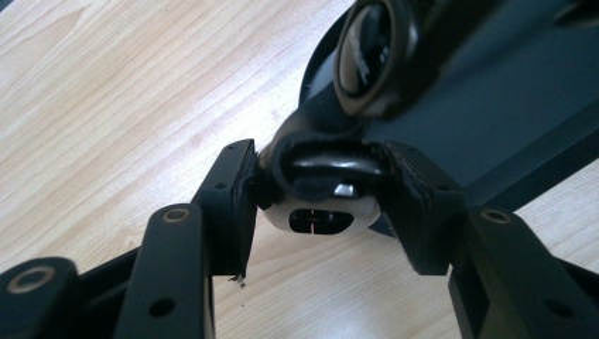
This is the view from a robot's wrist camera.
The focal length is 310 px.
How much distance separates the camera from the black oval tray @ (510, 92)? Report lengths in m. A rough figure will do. 0.20
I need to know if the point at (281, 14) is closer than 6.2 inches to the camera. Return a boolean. False
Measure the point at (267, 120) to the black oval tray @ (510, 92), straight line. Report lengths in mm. 164
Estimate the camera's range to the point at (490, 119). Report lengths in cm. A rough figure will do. 20
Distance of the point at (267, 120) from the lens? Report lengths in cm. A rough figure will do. 22
